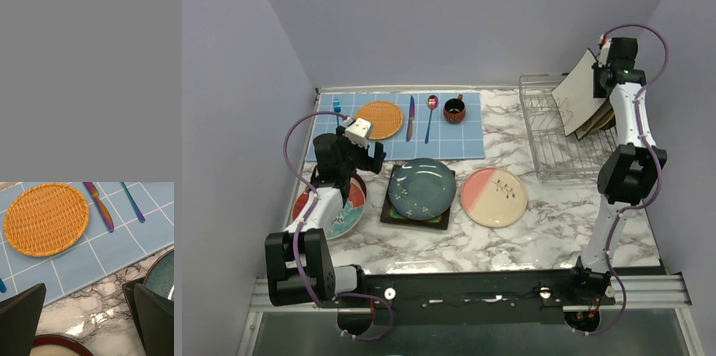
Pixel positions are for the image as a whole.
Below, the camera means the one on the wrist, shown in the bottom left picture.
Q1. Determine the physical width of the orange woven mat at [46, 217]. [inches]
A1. I'd estimate 6.9 in.

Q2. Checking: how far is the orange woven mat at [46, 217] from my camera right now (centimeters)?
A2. Maybe 33.7 cm.

